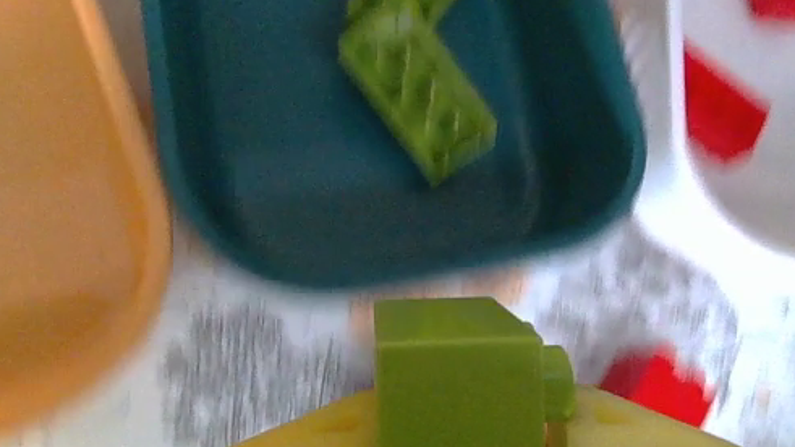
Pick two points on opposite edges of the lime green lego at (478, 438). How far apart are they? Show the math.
Real size ≈ 1.9 cm
Opposite edges: (378, 438), (544, 438)
Size in pixels = 544 - 378 = 166 px
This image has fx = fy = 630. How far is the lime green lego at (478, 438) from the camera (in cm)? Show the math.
Depth = focal length × real size / size in pixels = 630 × 1.9 / 166 = 7.2 cm
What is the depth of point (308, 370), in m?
0.236
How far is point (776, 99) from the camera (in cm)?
34.3
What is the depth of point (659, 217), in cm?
26.7
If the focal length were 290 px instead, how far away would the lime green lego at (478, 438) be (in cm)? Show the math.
Depth = focal length × real size / size in pixels = 290 × 1.9 / 166 = 3.3 cm
